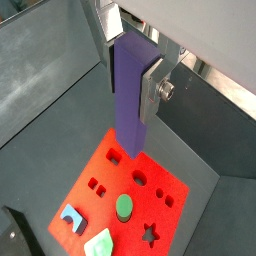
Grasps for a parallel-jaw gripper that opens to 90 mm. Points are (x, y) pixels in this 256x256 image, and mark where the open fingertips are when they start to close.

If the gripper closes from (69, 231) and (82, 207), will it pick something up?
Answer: Yes

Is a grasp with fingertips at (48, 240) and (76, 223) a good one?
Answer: No

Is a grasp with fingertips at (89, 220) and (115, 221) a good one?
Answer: No

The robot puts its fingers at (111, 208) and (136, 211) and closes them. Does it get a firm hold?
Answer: Yes

